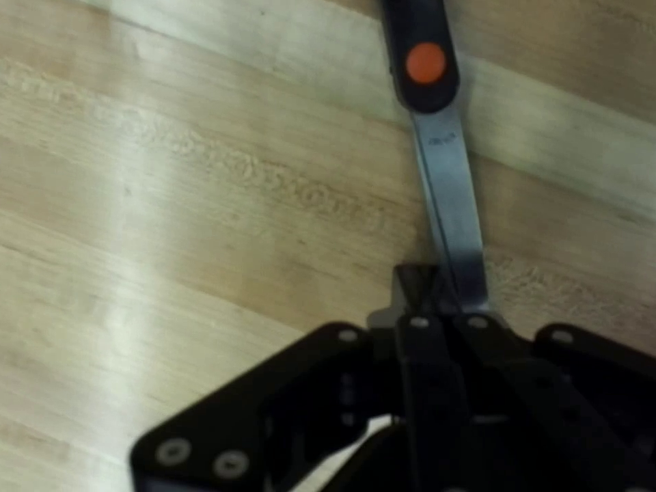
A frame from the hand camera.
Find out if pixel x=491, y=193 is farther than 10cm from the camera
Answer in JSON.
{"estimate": true}

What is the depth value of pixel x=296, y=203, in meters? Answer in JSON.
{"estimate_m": 0.172}

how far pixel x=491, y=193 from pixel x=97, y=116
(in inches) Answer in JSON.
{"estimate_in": 5.4}

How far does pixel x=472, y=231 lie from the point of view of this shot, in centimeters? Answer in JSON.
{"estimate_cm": 16.2}

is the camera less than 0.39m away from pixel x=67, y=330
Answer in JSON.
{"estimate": true}

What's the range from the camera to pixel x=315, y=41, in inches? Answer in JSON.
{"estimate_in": 6.3}

